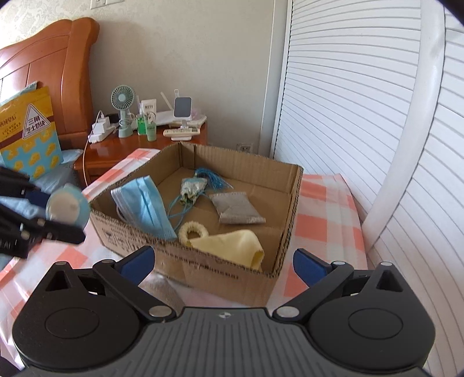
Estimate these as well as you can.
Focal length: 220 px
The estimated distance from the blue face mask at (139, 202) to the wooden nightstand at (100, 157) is 518 mm.
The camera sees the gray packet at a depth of 326 mm.
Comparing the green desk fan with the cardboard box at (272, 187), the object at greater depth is the green desk fan.
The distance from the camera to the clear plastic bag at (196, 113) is 893 mm.
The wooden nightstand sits 650 mm from the camera.
